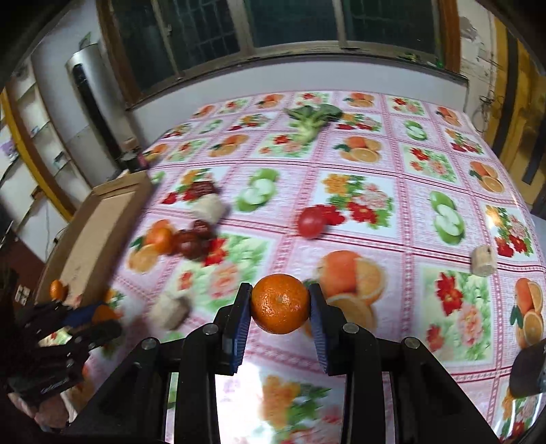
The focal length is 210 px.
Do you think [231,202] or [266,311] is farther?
[231,202]

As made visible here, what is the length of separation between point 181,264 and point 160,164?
31.9 centimetres

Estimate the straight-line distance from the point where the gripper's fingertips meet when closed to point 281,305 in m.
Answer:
0.029

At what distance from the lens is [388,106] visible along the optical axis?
38.9 centimetres

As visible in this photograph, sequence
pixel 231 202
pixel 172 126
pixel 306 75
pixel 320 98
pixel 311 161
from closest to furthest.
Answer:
pixel 231 202 → pixel 311 161 → pixel 320 98 → pixel 306 75 → pixel 172 126

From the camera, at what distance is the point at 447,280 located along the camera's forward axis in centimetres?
15.2

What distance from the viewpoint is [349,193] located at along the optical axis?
0.243 m

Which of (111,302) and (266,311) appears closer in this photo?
(266,311)

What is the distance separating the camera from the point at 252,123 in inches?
17.31

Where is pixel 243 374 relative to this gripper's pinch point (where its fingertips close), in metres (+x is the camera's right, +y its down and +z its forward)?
(-0.030, 0.076, 0.012)

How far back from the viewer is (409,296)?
0.154 meters

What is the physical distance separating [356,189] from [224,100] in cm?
61.3

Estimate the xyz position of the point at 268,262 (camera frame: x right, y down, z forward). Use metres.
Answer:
(-0.010, 0.027, 0.204)

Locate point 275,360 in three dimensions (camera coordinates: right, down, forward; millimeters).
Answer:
(-2, 99, 146)

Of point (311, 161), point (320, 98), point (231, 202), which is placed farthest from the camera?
point (320, 98)

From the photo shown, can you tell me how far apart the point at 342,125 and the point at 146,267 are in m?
0.415

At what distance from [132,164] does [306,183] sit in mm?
397

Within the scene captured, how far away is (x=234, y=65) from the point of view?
102.4 cm

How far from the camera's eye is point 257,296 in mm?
105

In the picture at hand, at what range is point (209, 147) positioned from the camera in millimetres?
400

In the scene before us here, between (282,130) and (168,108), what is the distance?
5.486 feet

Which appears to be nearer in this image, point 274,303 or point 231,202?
point 274,303

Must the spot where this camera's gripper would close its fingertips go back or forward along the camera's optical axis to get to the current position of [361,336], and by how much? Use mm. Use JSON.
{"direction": "back", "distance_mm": 60}

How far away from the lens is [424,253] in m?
0.175

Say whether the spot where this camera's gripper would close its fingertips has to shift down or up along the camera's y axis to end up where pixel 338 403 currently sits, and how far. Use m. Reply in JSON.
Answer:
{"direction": "down", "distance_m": 0.089}

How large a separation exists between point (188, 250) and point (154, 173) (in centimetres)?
30.1

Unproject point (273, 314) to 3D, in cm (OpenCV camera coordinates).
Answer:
(-0.2, 3.9, 9.9)
